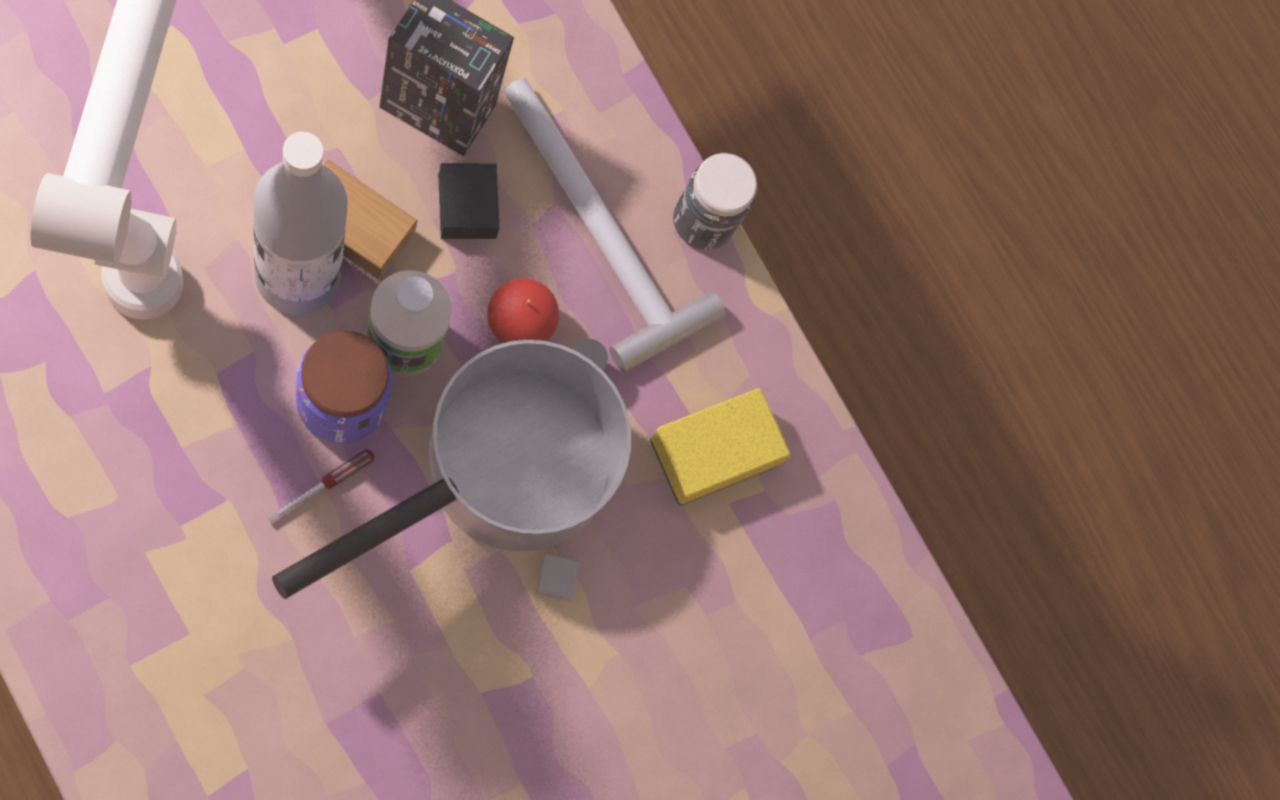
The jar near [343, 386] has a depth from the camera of 5.6 ft.
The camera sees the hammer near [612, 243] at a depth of 6.1 ft.
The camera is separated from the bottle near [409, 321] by 5.6 ft.
